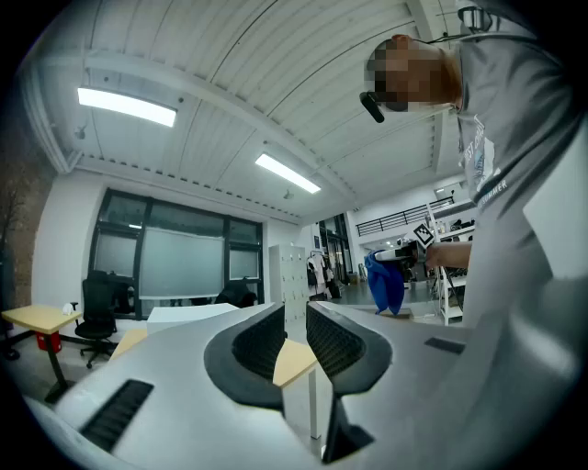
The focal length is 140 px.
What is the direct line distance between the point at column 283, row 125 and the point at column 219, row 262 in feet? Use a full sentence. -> The straight-line distance between the point at column 283, row 125 and the point at column 219, row 262 is 9.4 feet.
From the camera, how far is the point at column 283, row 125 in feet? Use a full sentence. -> Along the camera's viewing axis, the point at column 283, row 125 is 4.9 feet out.
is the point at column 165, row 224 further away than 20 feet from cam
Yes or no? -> no
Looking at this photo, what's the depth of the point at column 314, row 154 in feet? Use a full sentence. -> Looking through the camera, the point at column 314, row 154 is about 6.6 feet away.
